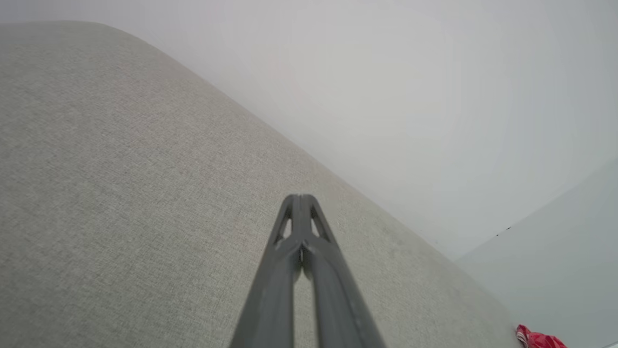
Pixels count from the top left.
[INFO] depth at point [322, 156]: 665 mm.
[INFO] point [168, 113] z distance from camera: 298 mm.
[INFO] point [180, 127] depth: 292 mm.
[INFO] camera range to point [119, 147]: 227 mm.
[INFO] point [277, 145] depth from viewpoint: 387 mm.
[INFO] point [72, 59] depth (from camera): 272 mm.
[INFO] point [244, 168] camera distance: 304 mm.
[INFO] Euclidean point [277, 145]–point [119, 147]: 203 mm.
